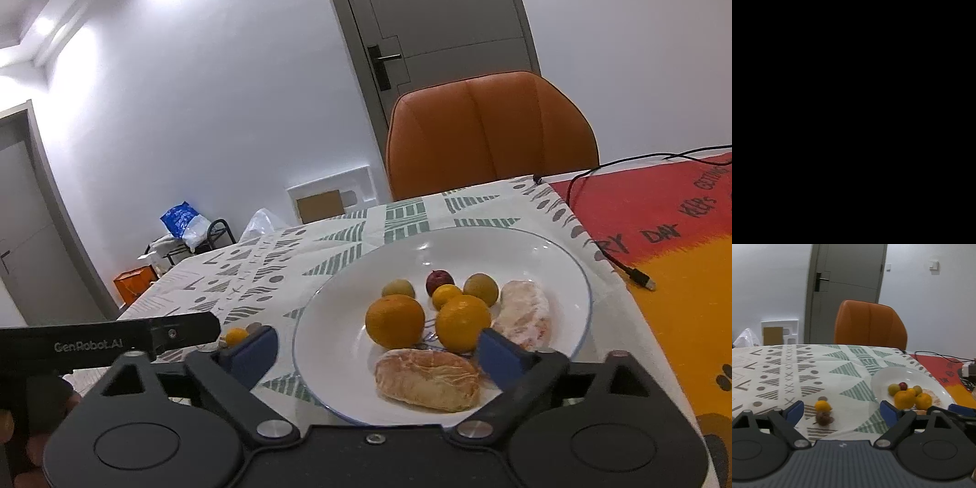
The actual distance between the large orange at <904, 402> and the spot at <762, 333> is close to 64.9 in.
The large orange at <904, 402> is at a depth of 9.9 in.
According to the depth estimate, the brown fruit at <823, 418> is 8.1 in from the camera.
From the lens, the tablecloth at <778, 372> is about 12.0 in away.
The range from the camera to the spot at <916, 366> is 17.5 in.
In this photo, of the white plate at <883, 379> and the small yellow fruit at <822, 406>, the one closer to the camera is the small yellow fruit.
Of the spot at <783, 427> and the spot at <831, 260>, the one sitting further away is the spot at <831, 260>.
